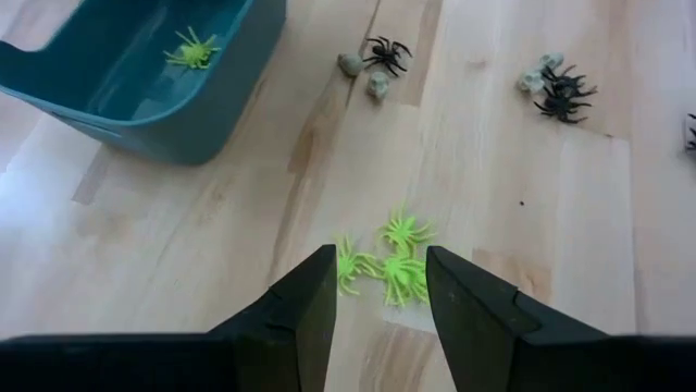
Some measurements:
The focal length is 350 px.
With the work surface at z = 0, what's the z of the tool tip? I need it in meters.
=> 0.074 m
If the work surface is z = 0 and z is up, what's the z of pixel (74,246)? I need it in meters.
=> 0.000 m
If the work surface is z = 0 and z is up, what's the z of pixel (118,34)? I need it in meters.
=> 0.015 m
